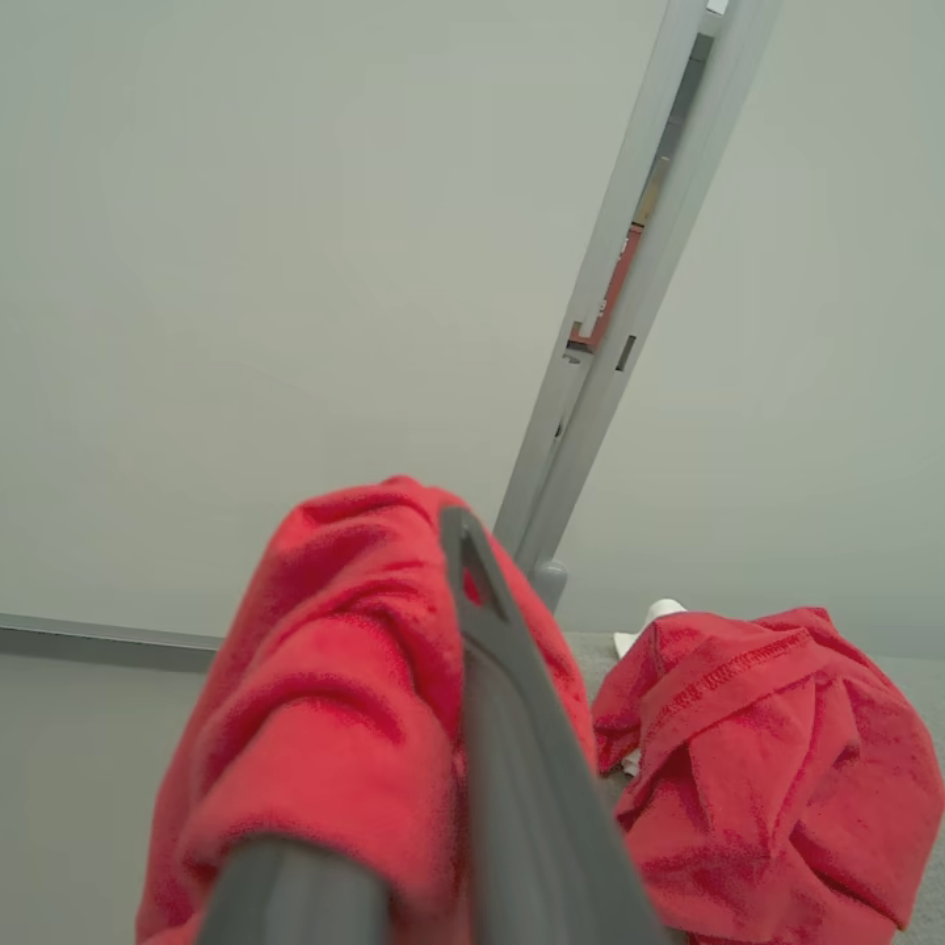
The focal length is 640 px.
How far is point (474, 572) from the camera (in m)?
0.088
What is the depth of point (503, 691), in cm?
6.8
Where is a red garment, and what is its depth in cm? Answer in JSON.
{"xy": [782, 798], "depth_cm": 21.9}
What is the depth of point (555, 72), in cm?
49.0
